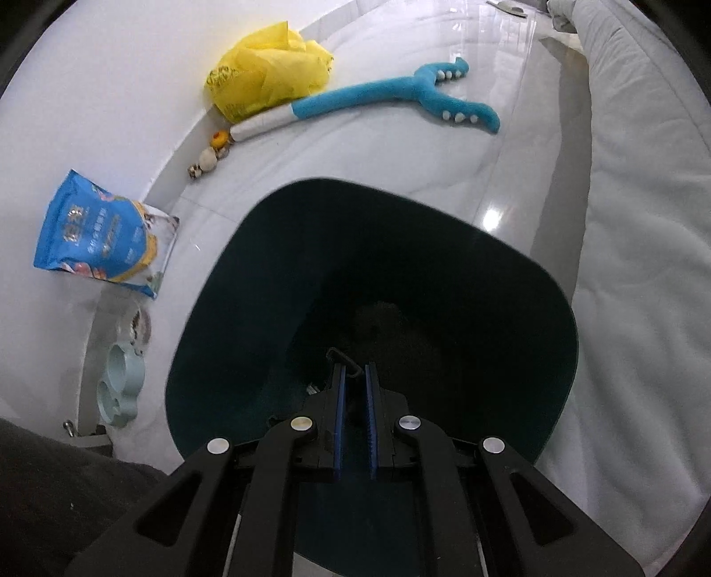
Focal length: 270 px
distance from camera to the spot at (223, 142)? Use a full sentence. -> The camera is separated from the spot at (223, 142) by 57.6 centimetres.
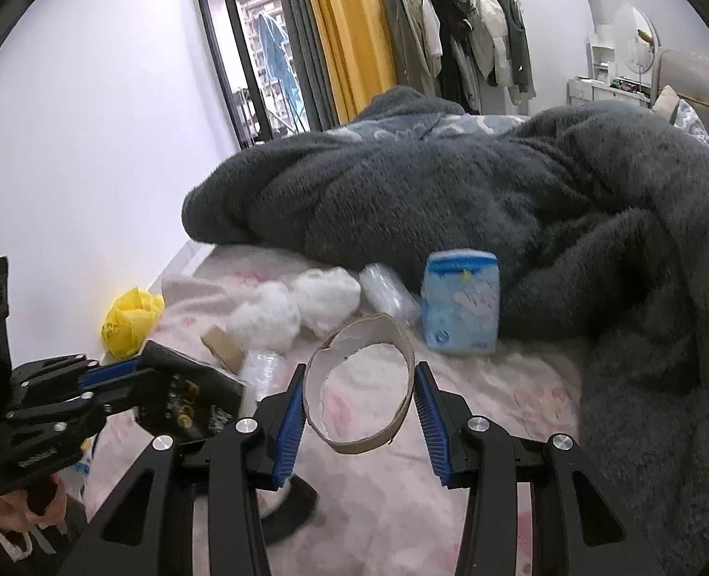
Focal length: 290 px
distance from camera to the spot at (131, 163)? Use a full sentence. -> The camera is separated from the spot at (131, 163) by 105.8 centimetres.
